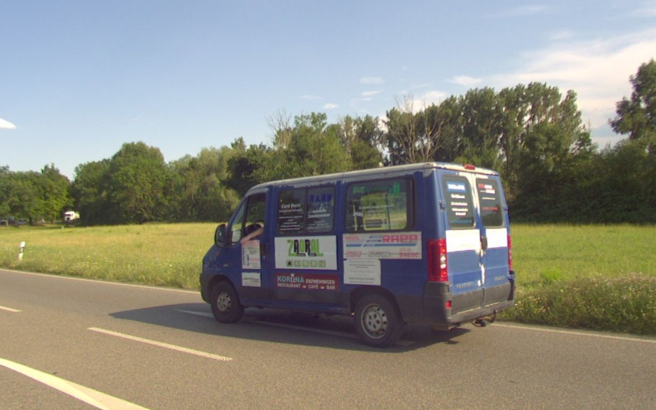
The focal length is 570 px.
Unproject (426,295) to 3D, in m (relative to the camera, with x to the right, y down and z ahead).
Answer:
(1.06, 0.95, 6.15)

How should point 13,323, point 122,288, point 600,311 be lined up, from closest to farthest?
1. point 600,311
2. point 13,323
3. point 122,288

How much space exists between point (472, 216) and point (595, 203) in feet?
5.98

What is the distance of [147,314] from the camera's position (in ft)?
31.3

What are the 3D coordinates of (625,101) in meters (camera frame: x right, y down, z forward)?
(23.28, -7.84, 45.02)

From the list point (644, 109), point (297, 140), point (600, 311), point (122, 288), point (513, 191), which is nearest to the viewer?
point (513, 191)

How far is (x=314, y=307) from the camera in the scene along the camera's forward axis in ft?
23.7

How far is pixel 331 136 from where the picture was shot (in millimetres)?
68007

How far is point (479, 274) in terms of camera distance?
18.8 feet

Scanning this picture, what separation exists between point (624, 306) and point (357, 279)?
3705 mm

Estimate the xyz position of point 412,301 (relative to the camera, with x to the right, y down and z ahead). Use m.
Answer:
(0.93, 1.04, 6.23)

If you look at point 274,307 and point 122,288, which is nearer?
point 274,307

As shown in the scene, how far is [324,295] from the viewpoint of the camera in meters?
7.12

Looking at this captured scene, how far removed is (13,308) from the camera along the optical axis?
1061cm

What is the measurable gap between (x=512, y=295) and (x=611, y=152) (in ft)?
132

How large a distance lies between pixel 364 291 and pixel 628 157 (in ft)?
122

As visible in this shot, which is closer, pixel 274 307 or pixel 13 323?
pixel 274 307

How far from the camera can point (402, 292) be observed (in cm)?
632

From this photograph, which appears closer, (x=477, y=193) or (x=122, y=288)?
(x=477, y=193)

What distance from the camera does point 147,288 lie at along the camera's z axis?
13700mm

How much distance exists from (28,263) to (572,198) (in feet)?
68.9

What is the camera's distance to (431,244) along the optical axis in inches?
240

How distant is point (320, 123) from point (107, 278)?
174ft
